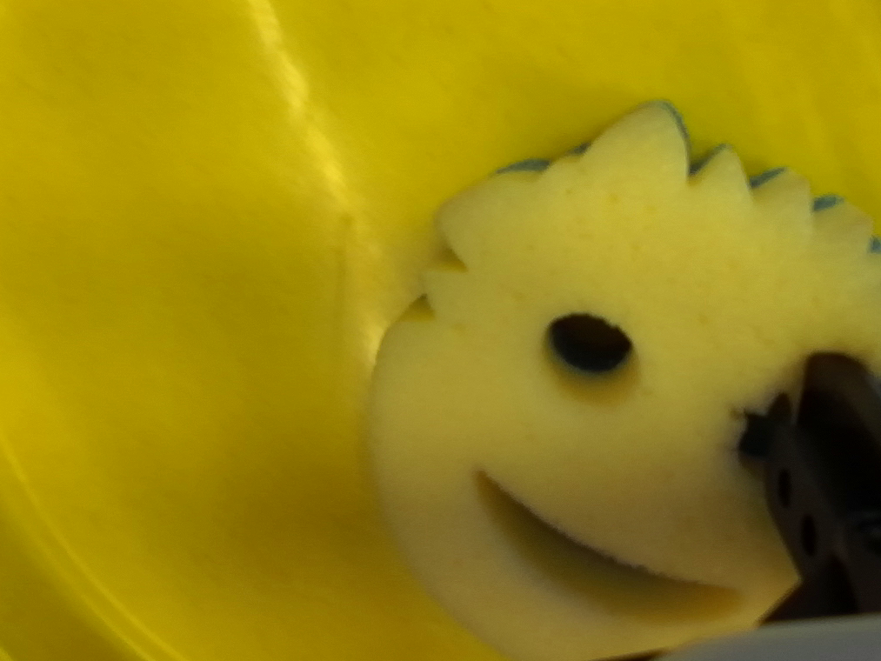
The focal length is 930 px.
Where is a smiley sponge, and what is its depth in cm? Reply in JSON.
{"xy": [644, 284], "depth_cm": 15.5}
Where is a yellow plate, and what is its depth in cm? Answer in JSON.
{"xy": [151, 128], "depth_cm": 19.1}
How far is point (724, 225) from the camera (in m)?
0.149
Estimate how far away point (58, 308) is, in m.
0.209
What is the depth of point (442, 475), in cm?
17.8
